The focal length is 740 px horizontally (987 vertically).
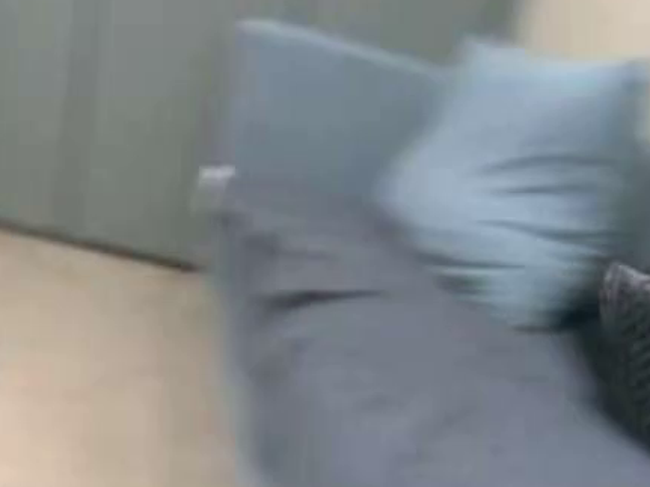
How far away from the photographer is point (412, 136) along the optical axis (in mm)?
1897

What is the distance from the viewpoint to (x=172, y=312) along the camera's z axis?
177.6cm

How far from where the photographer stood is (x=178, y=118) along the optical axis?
1.996 metres

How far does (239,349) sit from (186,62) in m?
1.076

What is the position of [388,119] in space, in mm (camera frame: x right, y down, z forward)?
(151, -226, 1880)

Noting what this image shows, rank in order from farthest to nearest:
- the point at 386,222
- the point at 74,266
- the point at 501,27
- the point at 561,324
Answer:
the point at 501,27 → the point at 74,266 → the point at 386,222 → the point at 561,324

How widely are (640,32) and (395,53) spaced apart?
0.691 meters

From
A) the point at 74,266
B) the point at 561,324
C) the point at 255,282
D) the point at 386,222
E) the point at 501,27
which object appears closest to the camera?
the point at 255,282

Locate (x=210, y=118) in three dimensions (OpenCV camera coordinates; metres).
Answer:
(-0.316, -0.253, 2.016)

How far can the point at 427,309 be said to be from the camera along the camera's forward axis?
1.176 m

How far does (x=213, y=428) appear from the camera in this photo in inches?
53.17

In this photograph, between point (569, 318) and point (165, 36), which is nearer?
point (569, 318)

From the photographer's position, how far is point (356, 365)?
900mm

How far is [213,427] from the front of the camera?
1.351 m

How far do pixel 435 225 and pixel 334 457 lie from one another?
75.2cm

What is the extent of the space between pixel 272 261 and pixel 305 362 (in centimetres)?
29.1

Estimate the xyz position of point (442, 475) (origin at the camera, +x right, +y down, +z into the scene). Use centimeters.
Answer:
(11.3, 17.1, 73.0)

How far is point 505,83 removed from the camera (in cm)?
147.7

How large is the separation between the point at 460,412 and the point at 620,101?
1.829 ft

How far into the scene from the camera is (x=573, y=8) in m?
1.788

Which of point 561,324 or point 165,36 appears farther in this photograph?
point 165,36

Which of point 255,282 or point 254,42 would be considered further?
point 254,42

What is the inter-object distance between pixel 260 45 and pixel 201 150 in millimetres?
326
